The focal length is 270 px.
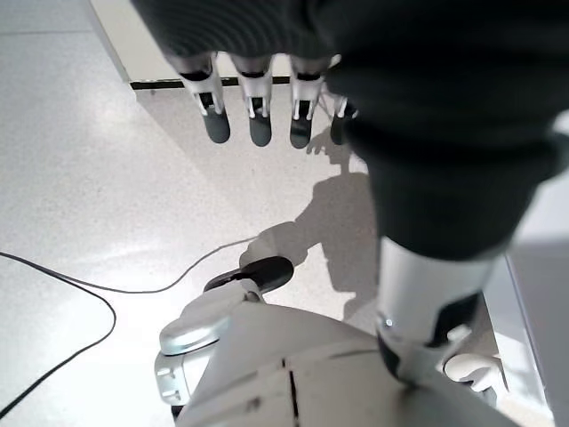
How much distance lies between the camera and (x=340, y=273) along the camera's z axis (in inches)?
24.41

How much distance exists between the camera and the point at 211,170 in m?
0.641

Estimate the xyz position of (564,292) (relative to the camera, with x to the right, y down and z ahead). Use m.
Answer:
(0.438, 0.087, 0.424)

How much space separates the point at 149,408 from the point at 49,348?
22.4cm

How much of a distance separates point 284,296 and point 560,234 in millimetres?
472

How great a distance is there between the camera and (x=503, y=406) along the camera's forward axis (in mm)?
605

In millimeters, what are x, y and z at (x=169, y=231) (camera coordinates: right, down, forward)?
(-245, -9, 603)

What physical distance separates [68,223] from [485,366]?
0.918 metres

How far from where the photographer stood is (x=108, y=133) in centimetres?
62.6

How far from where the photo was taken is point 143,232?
59.2 cm

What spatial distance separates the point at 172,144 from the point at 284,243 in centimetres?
34.8

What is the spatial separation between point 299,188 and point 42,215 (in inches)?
21.60

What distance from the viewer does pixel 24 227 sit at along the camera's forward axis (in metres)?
0.562

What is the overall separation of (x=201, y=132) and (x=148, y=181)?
16.8cm

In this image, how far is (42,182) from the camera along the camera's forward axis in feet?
1.917

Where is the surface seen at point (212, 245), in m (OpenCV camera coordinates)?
(-0.154, 0.021, 0.609)

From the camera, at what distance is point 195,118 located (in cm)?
66.0

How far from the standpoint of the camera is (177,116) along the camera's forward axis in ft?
2.151
